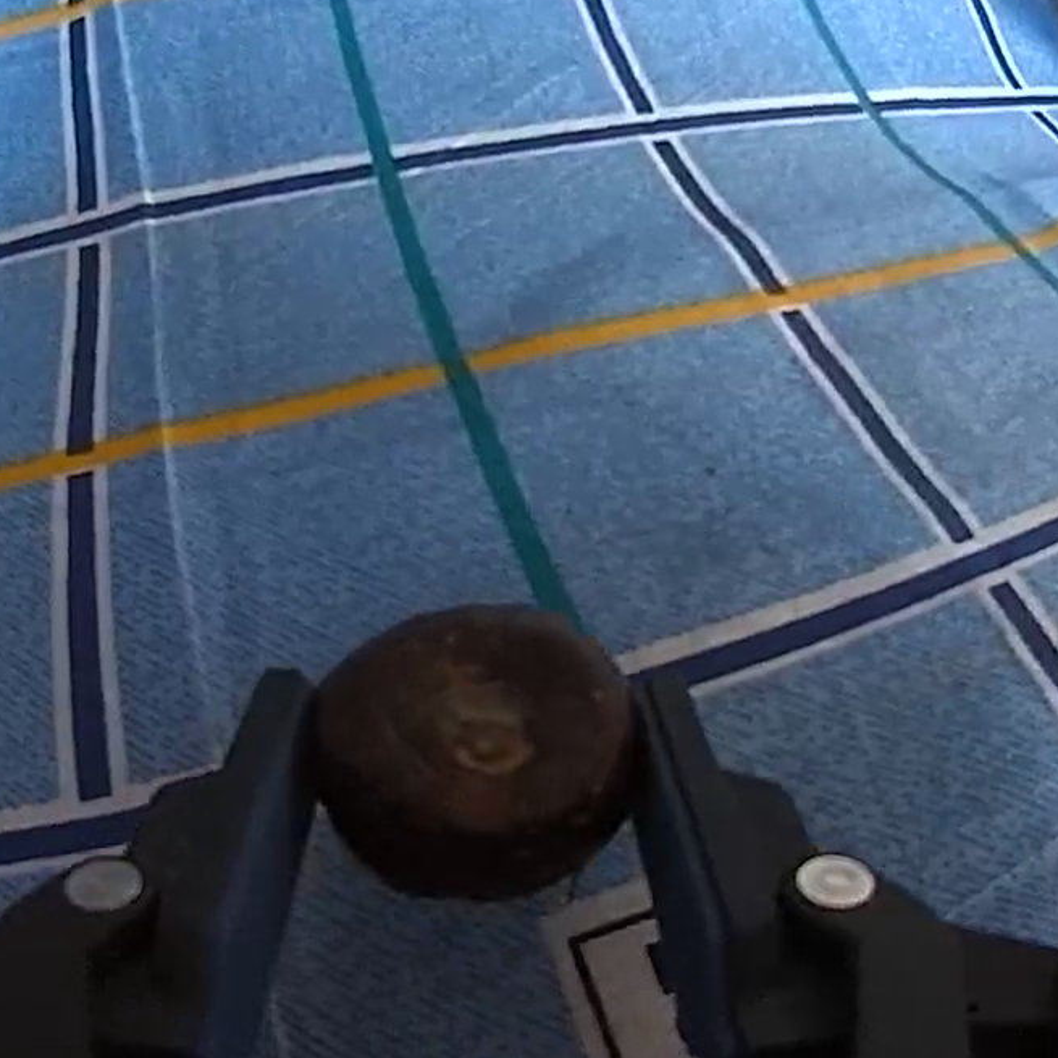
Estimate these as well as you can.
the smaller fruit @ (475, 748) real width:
35 mm
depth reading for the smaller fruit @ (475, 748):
102 mm
